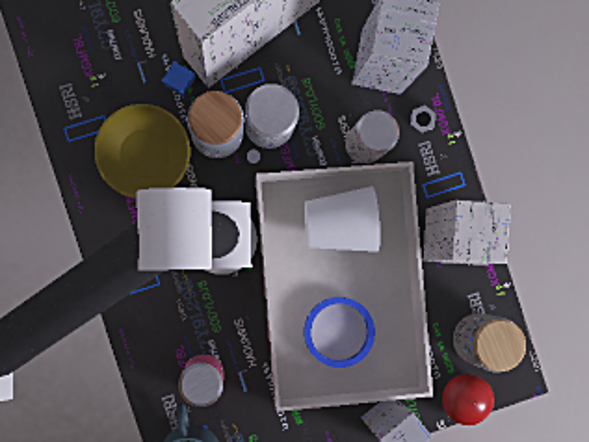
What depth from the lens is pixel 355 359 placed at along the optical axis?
4.570ft

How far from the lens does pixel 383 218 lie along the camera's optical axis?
4.683 ft

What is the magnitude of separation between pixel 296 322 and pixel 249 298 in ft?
0.228

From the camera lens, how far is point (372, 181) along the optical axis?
1.429 m

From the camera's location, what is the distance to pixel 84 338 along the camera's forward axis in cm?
217.8

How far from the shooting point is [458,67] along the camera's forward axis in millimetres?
2246

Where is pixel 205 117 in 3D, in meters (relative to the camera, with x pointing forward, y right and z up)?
(1.273, -0.106, 0.122)

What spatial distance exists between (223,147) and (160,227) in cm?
33.6

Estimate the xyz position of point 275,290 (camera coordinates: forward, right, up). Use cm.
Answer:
(141.5, -2.5, -9.3)

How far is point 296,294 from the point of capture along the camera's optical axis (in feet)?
4.646

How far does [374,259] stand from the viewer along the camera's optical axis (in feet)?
4.673

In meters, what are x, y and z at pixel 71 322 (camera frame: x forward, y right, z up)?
(1.062, -0.221, -0.101)

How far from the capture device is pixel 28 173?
2186 millimetres

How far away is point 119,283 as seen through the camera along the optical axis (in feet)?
3.367
